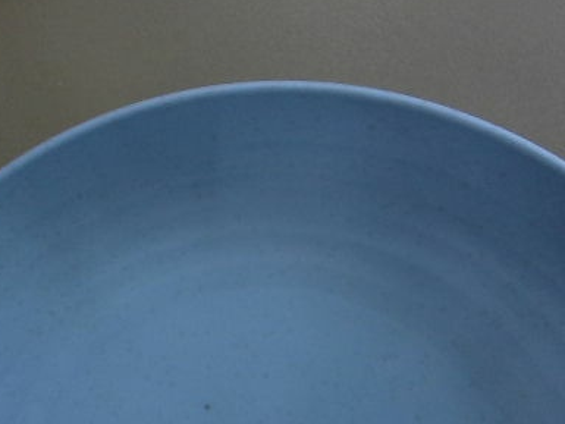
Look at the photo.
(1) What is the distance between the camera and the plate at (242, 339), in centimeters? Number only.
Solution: 17.6
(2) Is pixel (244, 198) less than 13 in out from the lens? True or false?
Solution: True
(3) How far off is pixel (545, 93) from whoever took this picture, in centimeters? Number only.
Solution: 19.0
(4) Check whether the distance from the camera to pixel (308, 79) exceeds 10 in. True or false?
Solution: False
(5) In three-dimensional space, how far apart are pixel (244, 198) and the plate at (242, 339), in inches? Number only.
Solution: 1.4
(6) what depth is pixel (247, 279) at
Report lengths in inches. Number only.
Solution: 7.1
